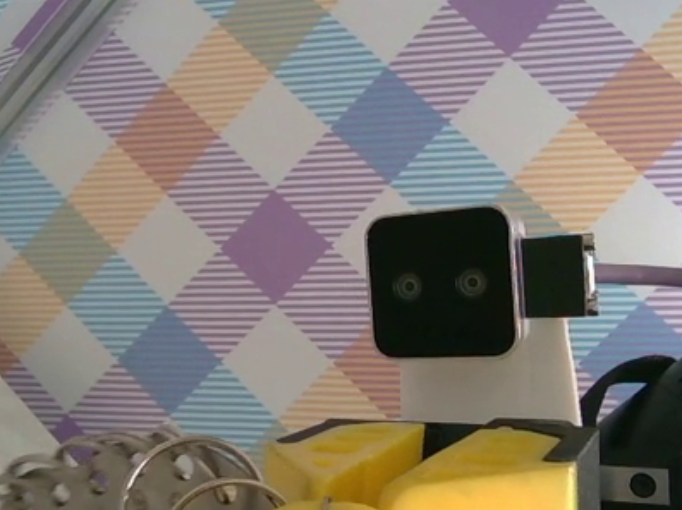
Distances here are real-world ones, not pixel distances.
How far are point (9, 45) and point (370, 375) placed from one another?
1.732 feet

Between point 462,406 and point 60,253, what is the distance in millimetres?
682

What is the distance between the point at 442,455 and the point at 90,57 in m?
0.77

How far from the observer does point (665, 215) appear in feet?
2.19

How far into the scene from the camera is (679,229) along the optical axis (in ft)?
2.18

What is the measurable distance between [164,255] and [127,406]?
0.576 ft

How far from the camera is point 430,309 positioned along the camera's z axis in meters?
0.19

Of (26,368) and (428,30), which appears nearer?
(428,30)

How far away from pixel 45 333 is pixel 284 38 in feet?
1.41

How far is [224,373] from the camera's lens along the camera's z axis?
28.81 inches

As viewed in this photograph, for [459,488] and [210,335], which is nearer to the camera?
[459,488]

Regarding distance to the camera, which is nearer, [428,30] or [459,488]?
[459,488]

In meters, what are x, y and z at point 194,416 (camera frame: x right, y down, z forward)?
(-0.161, 0.178, 0.734)

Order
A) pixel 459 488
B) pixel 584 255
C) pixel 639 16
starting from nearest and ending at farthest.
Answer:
pixel 459 488 < pixel 584 255 < pixel 639 16

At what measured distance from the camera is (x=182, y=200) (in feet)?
2.46

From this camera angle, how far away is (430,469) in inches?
4.29

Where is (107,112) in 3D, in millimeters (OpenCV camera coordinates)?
(-266, -162, 767)

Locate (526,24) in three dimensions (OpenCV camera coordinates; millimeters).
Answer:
(187, -232, 695)

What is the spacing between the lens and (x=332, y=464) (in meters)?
0.12

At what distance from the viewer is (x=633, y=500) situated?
167mm

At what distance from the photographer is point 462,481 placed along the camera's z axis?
0.10 meters

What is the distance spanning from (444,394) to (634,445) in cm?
8.3

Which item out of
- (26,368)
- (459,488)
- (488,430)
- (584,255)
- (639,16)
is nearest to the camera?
(459,488)
